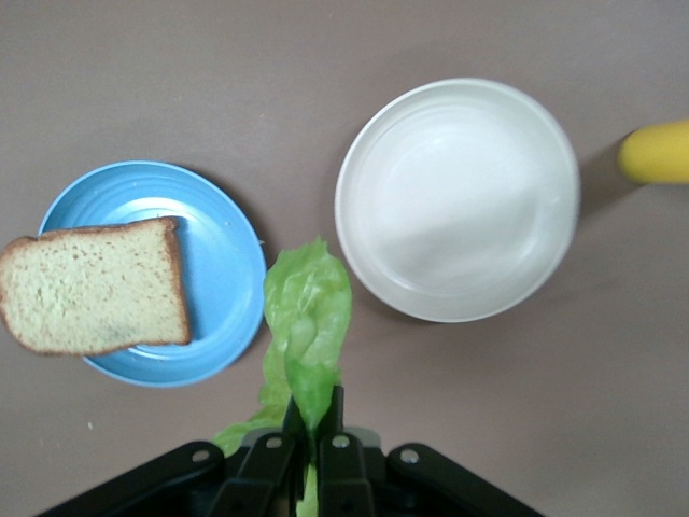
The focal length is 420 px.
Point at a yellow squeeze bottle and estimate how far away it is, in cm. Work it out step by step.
Location: (654, 153)
Opposite edges: (653, 125), (653, 182)
Size in pixels = 182 - 125 = 57 px
Real size ~ 4.6 cm
Distance from the camera = focal length * real size / size in pixels = 420 * 4.6 / 57 = 33.9 cm
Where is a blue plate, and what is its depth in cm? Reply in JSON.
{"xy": [223, 263], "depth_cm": 37.1}
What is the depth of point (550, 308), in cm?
38.8
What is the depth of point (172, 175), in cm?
34.3
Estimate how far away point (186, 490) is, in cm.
10.1
